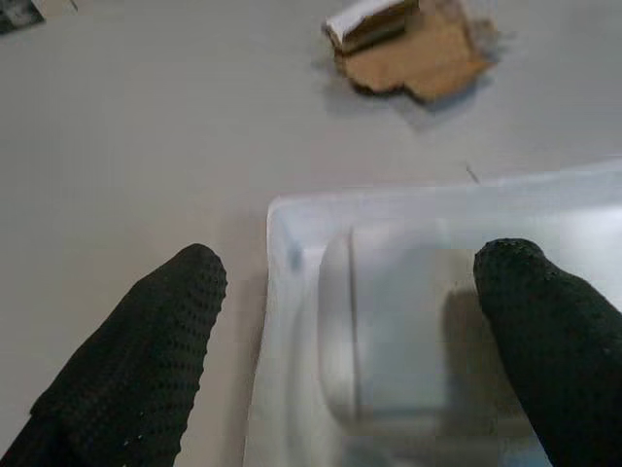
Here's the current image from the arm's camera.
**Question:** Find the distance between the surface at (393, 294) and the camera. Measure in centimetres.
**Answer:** 10.9 cm, roughly.

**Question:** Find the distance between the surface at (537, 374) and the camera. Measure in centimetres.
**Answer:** 7.3 cm, roughly.

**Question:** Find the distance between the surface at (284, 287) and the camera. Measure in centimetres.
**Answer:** 11.8 cm, roughly.

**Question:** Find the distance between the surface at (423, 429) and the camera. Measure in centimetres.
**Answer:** 8.9 cm, roughly.

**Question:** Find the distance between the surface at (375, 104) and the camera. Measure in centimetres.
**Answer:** 22.6 cm, roughly.

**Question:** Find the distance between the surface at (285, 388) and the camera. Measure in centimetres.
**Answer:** 10.0 cm, roughly.

